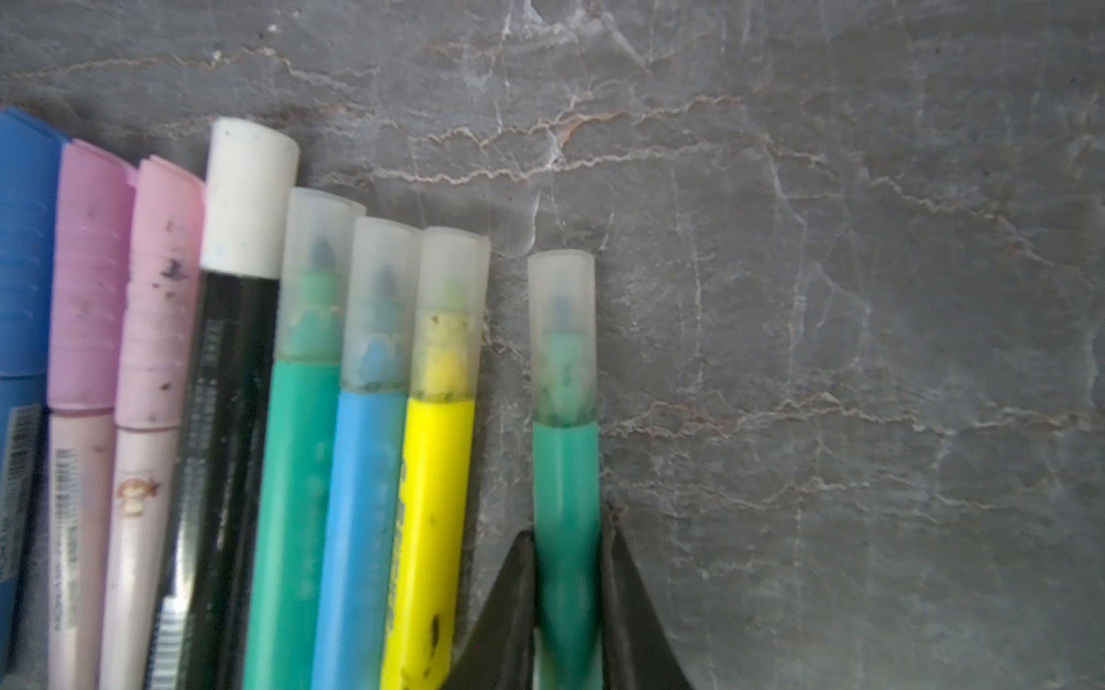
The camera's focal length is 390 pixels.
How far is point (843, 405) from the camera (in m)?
0.095
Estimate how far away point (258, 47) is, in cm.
9.7
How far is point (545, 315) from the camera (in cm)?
8.6
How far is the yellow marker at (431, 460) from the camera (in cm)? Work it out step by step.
Physical size ~ 1.4 cm
Edges: (403, 457), (468, 464)
Size in the image = sqrt((468 - 403)**2 + (464 - 457)**2) = 65 px
Depth = focal length * physical size / size in the image = 390 * 1.4 / 65 = 8.4 cm
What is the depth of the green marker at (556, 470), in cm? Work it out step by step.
Physical size ~ 1.4 cm
Edges: (533, 471), (598, 469)
Size in the image = sqrt((598 - 533)**2 + (471 - 469)**2) = 65 px
Depth = focal length * physical size / size in the image = 390 * 1.4 / 65 = 8.4 cm
